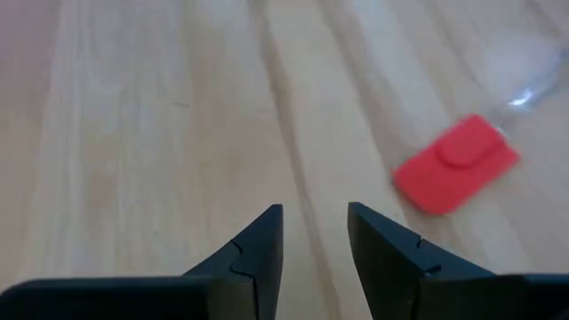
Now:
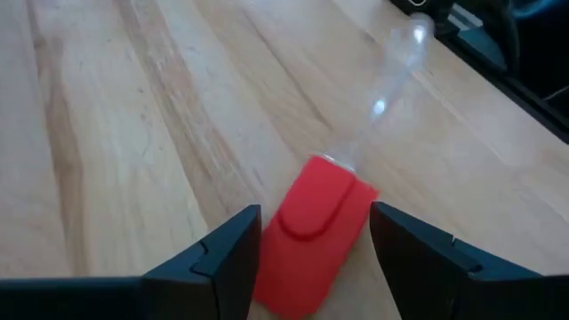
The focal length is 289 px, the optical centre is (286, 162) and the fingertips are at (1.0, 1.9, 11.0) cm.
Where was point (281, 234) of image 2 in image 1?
[435, 159]
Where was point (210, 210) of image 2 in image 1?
[379, 135]
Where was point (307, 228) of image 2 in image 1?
[458, 161]
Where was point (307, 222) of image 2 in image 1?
[459, 157]
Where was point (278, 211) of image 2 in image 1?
[435, 144]
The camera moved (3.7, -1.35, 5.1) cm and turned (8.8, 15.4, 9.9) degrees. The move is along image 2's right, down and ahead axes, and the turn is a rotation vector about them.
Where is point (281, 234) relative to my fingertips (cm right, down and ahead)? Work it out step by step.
Match in image 1: (435, 159)
Lens distortion: small
Corrected for the turn = (435, 159) rotated by (-8.8, -15.4, -9.9) degrees = (349, 185)
Parallax in x = 349 - 281 = 68 px
Pixels from centre = 349 - 286 = 63 px
Depth = (focal length · move right - pixels from centre · move ahead) / parallax = (289 · 3.7 - 63 · 5.1) / 68 = (1069.3 - 321.3) / 68 = 748 / 68 = 11.0 cm
Right of the camera = (x - centre x) · depth / focal length = (281 - 286) · 11.0 / 289 = -0.2 cm
Down from the camera = (y - centre y) · depth / focal length = (234 - 162) · 11.0 / 289 = 2.7 cm
Offset = (right, down, depth) - fingertips = (-0.2, 2.7, 11.0) - (1.0, 1.9, 11.0) = (-1.2, 0.8, 0.0) cm
Is that point where the fingertips would close? yes
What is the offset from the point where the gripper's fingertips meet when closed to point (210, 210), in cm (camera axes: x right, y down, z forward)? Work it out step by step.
Match in image 1: (379, 135)
Lens distortion: small
Corrected for the turn = (379, 135) rotated by (-8.8, -15.4, -9.9) degrees = (296, 171)
Parallax in x = 296 - 210 = 86 px
Pixels from centre = 296 - 286 = 10 px
Depth = (focal length · move right - pixels from centre · move ahead) / parallax = (289 · 3.7 - 10 · 5.1) / 86 = (1069.3 - 51) / 86 = 1018.3 / 86 = 11.8 cm
Right of the camera = (x - centre x) · depth / focal length = (210 - 286) · 11.8 / 289 = -3.1 cm
Down from the camera = (y - centre y) · depth / focal length = (210 - 162) · 11.8 / 289 = 2.0 cm
Offset = (right, down, depth) - fingertips = (-3.1, 2.0, 11.8) - (1.0, 1.9, 11.0) = (-4.1, 0.1, 0.8) cm
Is that point where the fingertips would close? maybe
